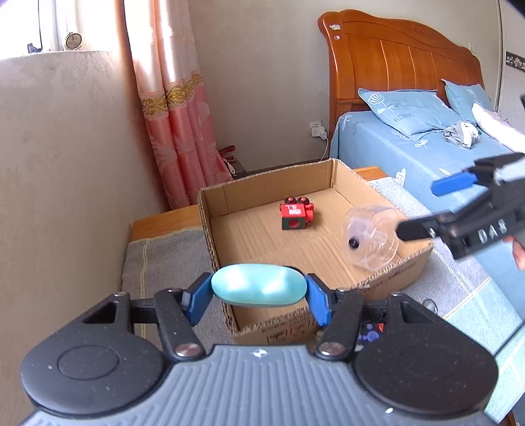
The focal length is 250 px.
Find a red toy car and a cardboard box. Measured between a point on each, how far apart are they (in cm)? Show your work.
Red toy car: at (296, 212), depth ~ 36.1 cm
Cardboard box: at (239, 212), depth ~ 41.9 cm
Difference across the image ~ 8.8 cm
Depth difference = 41.9 - 36.1 = 5.8 cm
Distance = sqrt(difference across the image**2 + depth difference**2) = sqrt(8.8**2 + 5.8**2) = 10.5 cm
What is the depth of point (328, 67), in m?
1.21
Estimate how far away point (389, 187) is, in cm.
46.5
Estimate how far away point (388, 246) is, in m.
0.29
